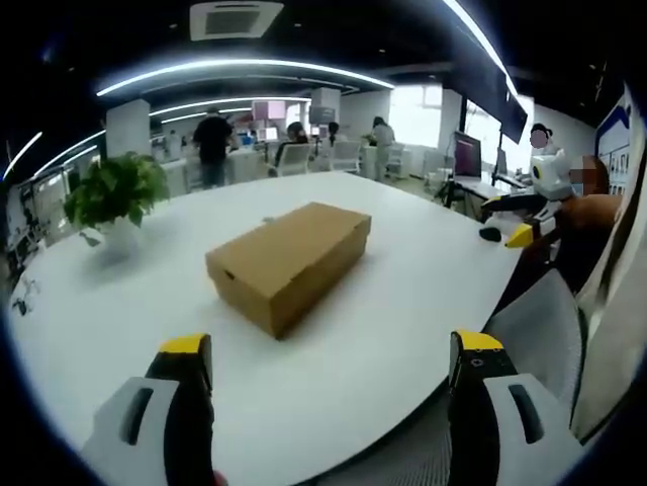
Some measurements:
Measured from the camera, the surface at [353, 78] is 15.1 ft away.
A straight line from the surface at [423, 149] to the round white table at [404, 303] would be 17.6 ft long.
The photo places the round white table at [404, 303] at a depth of 1.2 ft.
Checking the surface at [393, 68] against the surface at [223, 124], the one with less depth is the surface at [223, 124].
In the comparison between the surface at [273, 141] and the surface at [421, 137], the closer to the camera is the surface at [273, 141].
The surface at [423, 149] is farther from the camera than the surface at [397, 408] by 14.6 ft.
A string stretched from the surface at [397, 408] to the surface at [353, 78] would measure 21.1 ft.
